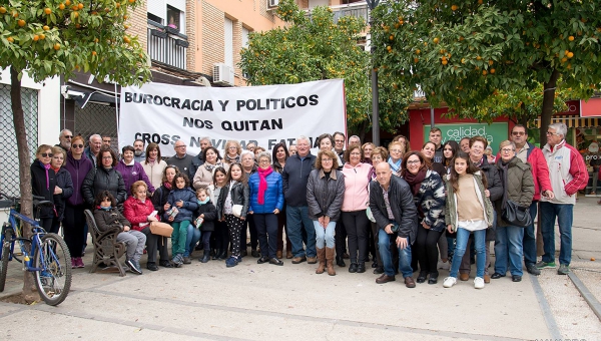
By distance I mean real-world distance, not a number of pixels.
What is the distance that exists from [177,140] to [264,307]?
4.10 meters

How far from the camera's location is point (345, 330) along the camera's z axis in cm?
470

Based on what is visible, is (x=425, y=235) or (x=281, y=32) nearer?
(x=425, y=235)

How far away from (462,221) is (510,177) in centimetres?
85

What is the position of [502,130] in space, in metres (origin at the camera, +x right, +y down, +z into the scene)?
(8.25, -1.62, 21.33)

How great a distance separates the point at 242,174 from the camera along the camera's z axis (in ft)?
25.1

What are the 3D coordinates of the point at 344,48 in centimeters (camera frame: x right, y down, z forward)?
(147, -409, 1755)

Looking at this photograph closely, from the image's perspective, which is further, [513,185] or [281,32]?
[281,32]

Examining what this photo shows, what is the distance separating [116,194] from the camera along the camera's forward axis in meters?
7.41

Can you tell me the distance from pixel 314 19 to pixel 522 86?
10.8 meters

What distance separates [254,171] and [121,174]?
197 centimetres

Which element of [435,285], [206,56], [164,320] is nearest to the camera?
[164,320]

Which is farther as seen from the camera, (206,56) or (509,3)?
(206,56)

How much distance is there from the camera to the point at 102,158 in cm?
737

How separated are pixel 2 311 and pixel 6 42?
2683mm

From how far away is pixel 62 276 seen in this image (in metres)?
5.39

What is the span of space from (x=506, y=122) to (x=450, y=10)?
15078 millimetres

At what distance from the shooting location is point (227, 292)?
604cm

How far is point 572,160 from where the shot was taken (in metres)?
6.79

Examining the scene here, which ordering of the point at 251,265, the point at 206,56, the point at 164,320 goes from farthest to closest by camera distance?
the point at 206,56, the point at 251,265, the point at 164,320

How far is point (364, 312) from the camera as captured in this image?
5242 mm

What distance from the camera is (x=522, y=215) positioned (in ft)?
20.6

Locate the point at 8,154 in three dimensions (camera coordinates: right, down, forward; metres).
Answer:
(-5.44, -0.29, 9.73)
